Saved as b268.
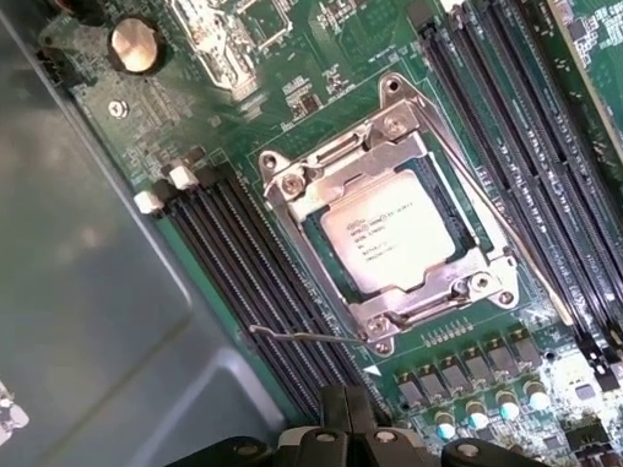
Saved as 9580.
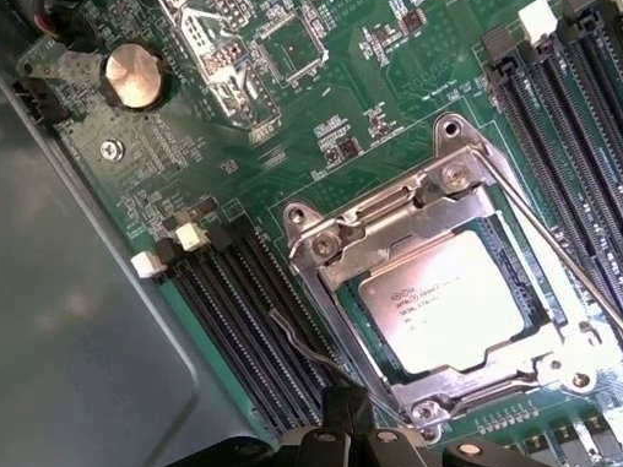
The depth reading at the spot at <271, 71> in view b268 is 18.8 centimetres.
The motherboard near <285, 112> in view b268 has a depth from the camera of 19.2 centimetres.
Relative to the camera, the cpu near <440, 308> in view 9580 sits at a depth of 15.5 centimetres.
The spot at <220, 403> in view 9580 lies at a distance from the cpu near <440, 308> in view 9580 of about 9.4 centimetres.
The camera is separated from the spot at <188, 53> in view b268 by 19.4 centimetres.
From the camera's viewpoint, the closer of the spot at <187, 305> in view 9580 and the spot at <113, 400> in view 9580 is the spot at <113, 400> in view 9580.
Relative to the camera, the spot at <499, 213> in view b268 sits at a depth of 18.3 centimetres.
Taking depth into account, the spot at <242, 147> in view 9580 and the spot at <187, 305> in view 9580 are 6.3 centimetres apart.
